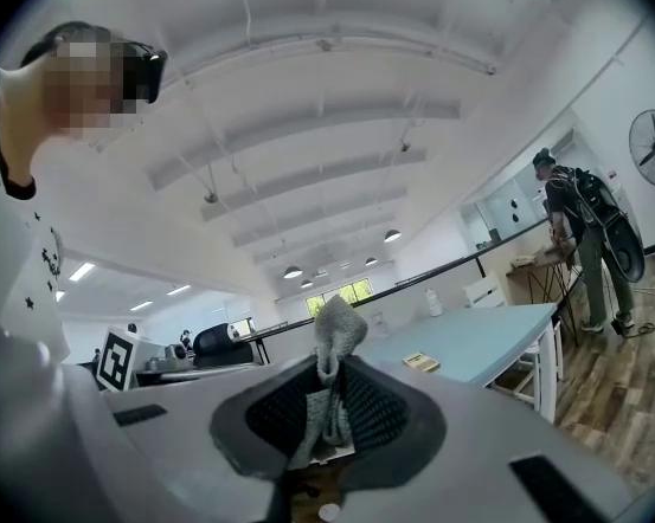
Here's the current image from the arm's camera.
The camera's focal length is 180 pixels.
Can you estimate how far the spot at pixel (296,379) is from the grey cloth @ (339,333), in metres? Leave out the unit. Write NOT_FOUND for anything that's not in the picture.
0.03
